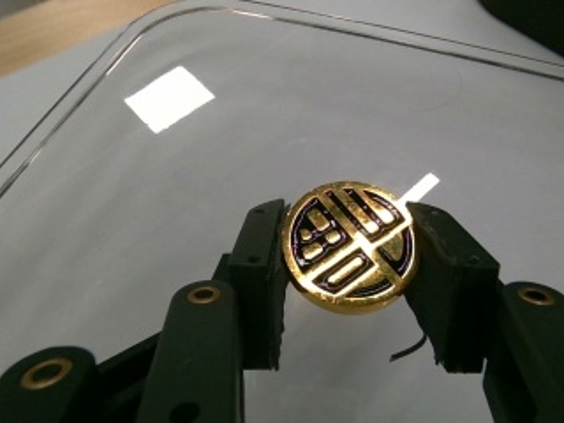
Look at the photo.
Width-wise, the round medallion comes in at 0.031 metres.
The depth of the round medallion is 0.092 metres.
